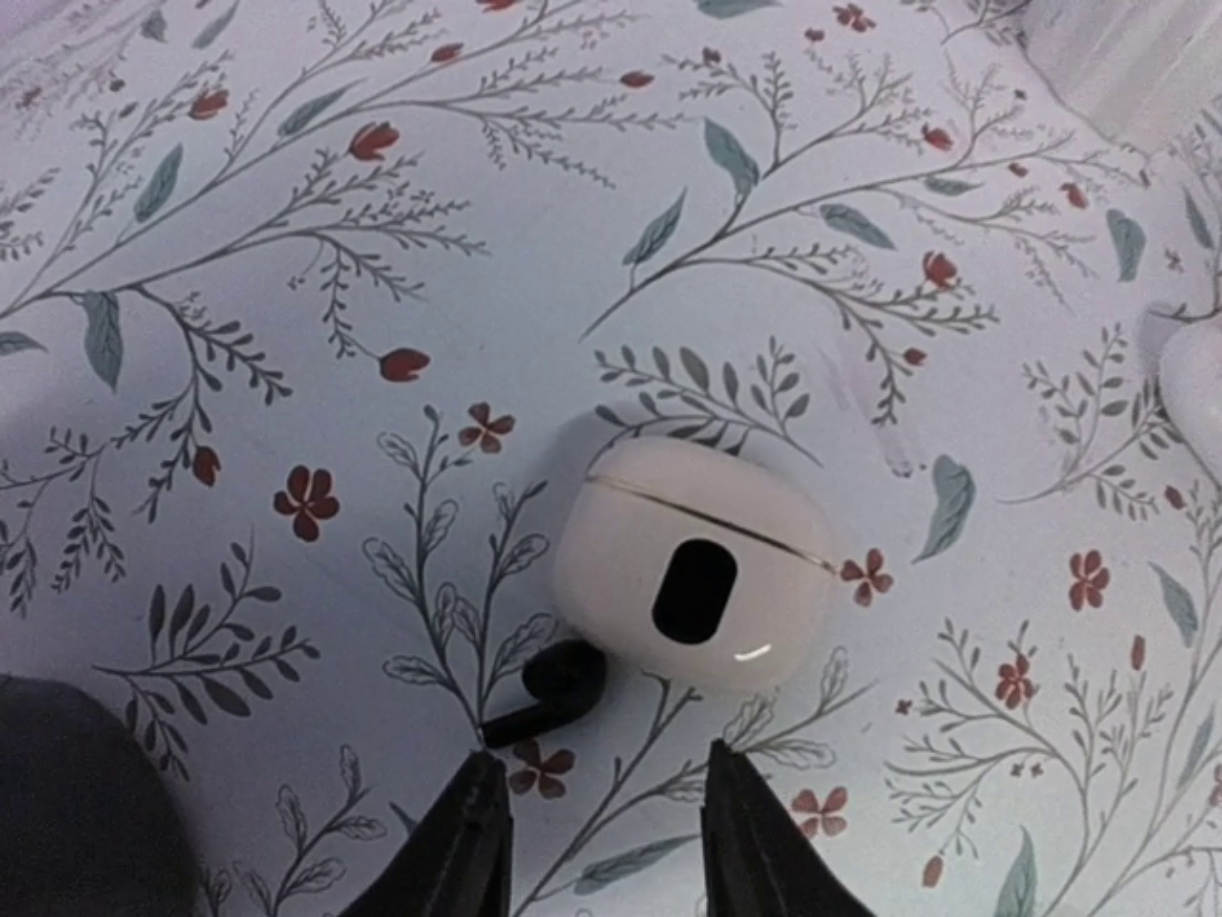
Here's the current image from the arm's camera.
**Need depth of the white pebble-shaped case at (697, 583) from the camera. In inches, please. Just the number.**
4.5

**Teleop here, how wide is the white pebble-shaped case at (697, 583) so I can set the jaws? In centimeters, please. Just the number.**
5.2

